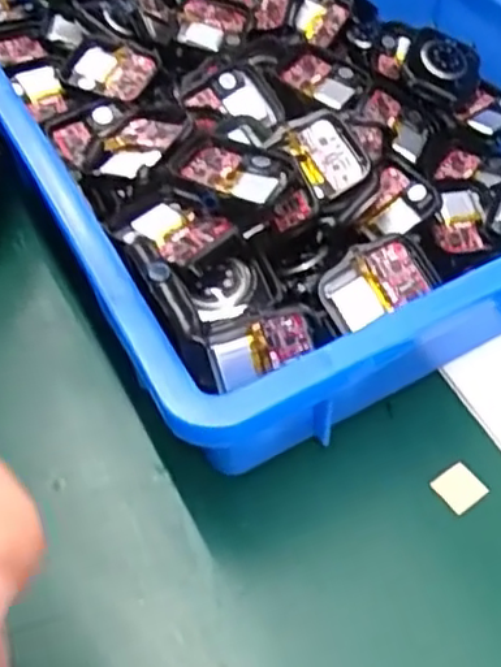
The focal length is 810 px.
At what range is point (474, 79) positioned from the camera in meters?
0.394

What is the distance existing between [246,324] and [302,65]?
0.178m

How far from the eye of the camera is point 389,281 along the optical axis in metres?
0.296

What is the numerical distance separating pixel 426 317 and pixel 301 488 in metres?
0.080

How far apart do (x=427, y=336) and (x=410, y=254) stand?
1.67 inches

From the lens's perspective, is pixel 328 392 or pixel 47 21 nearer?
pixel 328 392

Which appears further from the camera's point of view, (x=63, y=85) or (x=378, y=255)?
(x=63, y=85)

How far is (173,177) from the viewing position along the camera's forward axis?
30.3 cm

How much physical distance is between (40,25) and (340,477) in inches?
11.16

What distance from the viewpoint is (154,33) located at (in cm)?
41.6

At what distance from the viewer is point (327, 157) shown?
0.335 metres

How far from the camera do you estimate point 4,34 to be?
1.416 ft

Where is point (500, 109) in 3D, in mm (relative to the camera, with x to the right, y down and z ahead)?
(126, -113, 392)

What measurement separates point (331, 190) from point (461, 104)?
10.3cm

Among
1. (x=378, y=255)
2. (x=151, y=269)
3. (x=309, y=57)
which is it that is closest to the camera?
(x=151, y=269)

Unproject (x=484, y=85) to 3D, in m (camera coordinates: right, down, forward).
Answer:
(0.120, -0.128, 0.398)

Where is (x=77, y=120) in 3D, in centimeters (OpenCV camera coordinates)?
(-7.7, -9.7, 37.9)

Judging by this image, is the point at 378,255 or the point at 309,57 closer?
the point at 378,255

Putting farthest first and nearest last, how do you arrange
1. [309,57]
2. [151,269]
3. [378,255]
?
[309,57], [378,255], [151,269]

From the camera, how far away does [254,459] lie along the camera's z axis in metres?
0.294

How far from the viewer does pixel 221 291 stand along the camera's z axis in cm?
29.1

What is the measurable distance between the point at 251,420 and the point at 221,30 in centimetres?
25.6

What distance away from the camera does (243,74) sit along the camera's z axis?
1.257 feet
